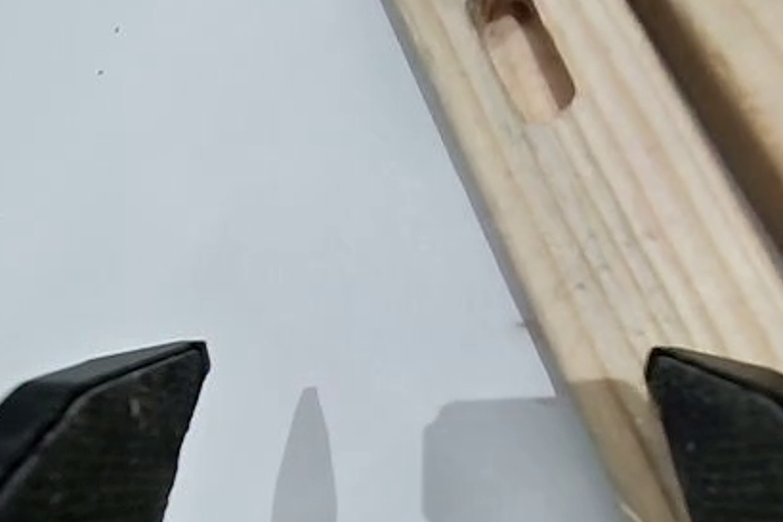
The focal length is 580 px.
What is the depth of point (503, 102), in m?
0.111
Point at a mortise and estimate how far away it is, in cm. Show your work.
Position in the image: (520, 44)
Edges: (490, 57), (545, 30)
Span in pixels = √((545 - 490)² + (57 - 30)²) = 61 px
Physical span ≈ 1.2 cm
Distance from the camera = focal length × physical span / span in pixels = 580 × 1.2 / 61 = 11.4 cm
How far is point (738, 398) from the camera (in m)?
0.072
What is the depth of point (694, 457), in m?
0.083
